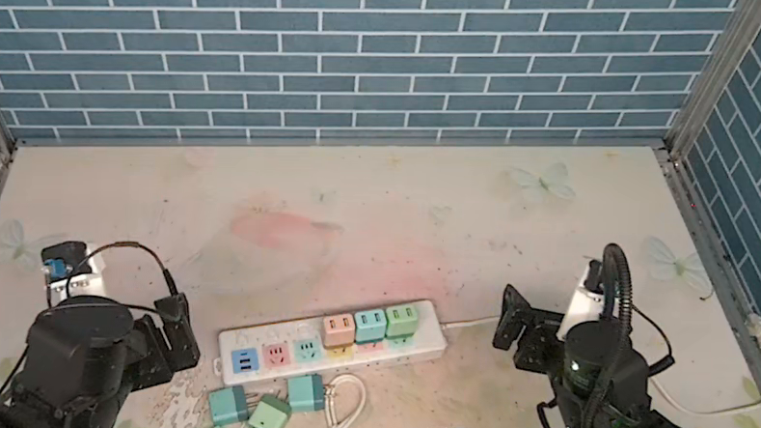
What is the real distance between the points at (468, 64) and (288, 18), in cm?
29.8
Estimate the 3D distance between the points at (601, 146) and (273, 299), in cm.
65.9
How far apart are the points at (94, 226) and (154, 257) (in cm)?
55.7
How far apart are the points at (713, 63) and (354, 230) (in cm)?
62.7
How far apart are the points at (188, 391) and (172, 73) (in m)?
0.518
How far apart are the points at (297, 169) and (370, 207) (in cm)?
14.6
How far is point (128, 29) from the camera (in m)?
1.098
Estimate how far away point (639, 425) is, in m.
0.636
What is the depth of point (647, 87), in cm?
119.1
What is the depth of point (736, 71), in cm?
112.5
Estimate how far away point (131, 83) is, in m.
1.183
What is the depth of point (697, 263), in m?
1.093
